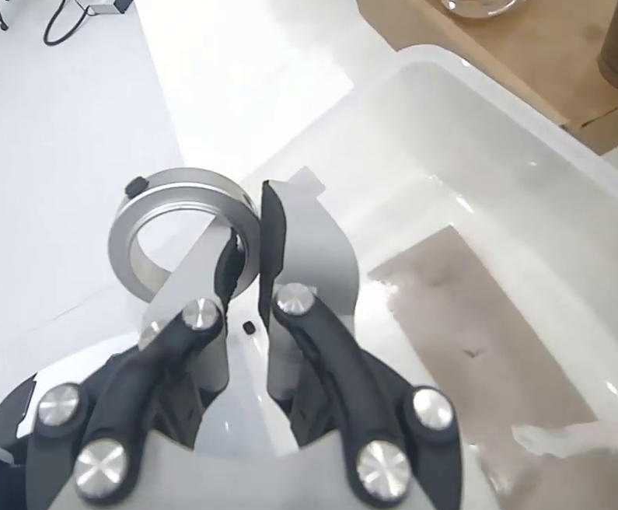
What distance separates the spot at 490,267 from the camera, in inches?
9.0 in.
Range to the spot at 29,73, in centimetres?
192.3 cm.
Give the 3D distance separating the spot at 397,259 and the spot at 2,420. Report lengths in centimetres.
104.2 cm.
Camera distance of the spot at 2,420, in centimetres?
80.3 cm.
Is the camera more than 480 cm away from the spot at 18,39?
No.
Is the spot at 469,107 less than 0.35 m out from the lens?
Yes.
